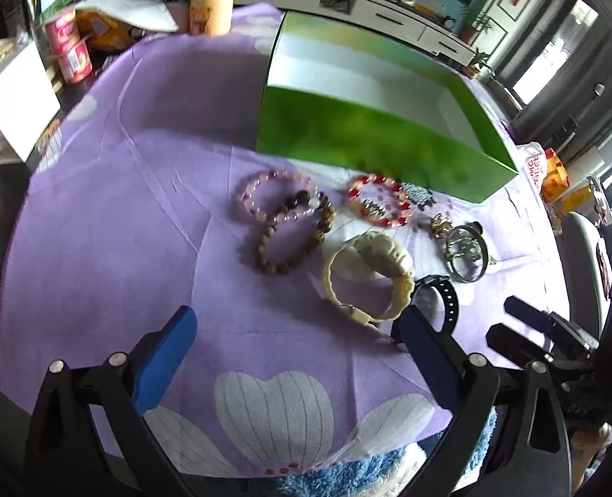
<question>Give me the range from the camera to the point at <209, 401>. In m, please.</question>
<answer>About 0.132m.</answer>
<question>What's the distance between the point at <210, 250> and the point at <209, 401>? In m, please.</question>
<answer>About 0.104m.</answer>
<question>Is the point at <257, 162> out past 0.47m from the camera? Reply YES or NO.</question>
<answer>NO.</answer>
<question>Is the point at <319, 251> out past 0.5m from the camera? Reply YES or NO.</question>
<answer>NO.</answer>
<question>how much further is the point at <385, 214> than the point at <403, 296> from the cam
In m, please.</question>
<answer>About 0.049m.</answer>
